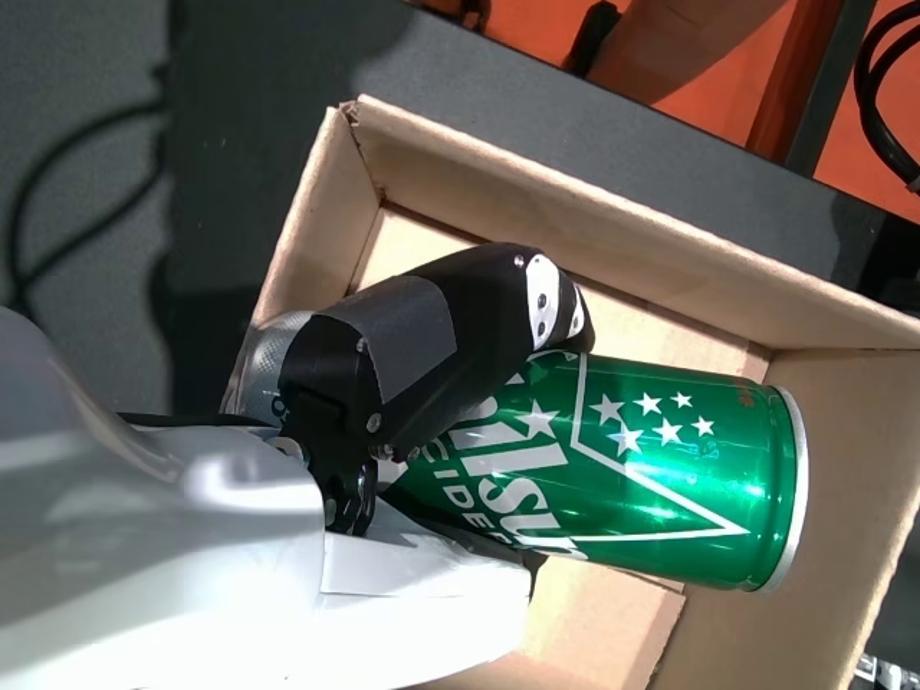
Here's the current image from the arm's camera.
- width of the green can in scene (meters): 0.043
